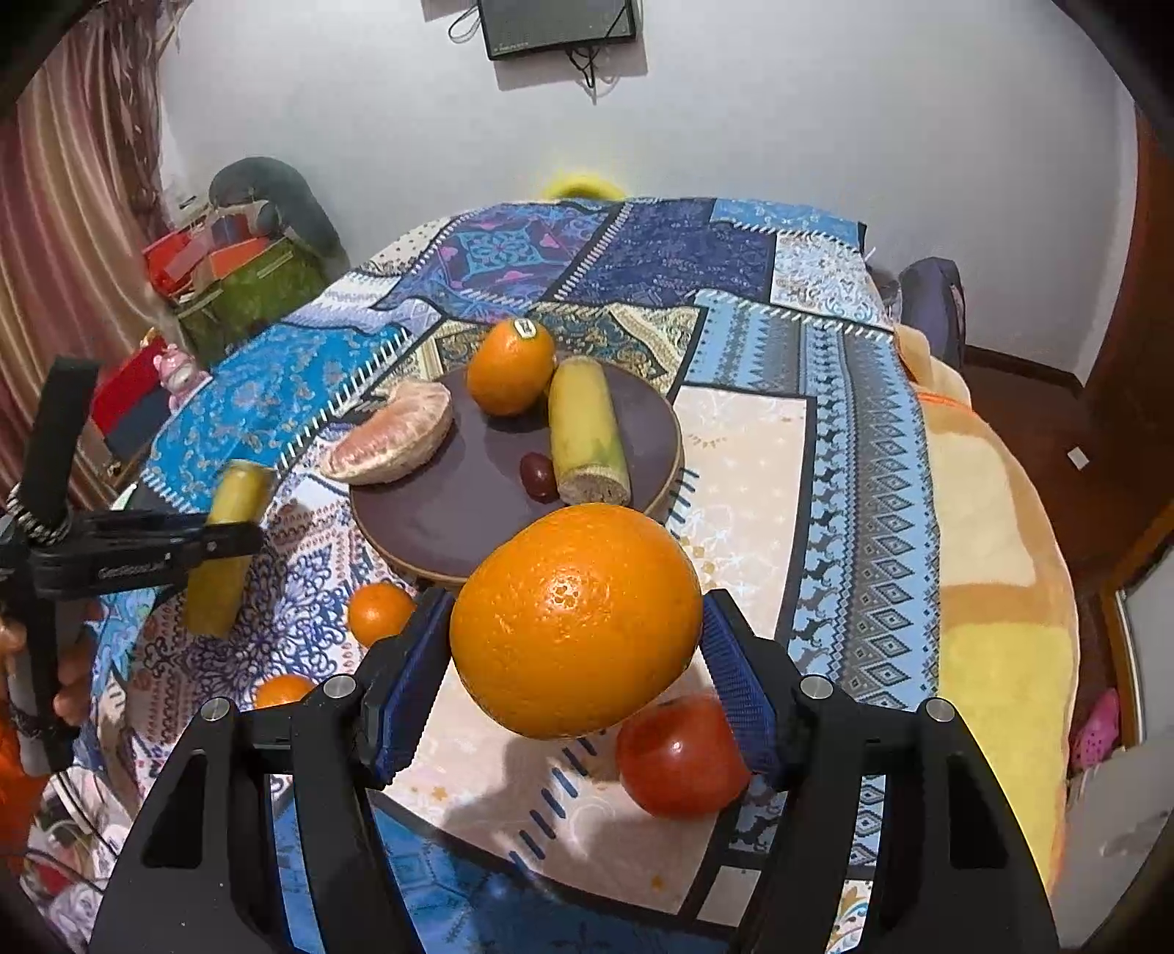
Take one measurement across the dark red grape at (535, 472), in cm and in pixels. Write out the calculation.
Real span ≈ 2.8 cm
Endpoints: (531, 452), (543, 504)
Span in the image = √((543 - 531)² + (504 - 452)²) = 53 px
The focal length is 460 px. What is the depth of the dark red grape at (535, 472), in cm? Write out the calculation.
Distance from the camera = focal length · real span / span in the image = 460 · 2.8 / 53 = 24.3 cm
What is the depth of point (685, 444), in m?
0.262
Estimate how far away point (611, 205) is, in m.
0.539
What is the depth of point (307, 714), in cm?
6.4
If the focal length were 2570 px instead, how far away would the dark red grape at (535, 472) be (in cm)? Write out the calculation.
Distance from the camera = focal length · real span / span in the image = 2570 · 2.8 / 53 = 135.8 cm
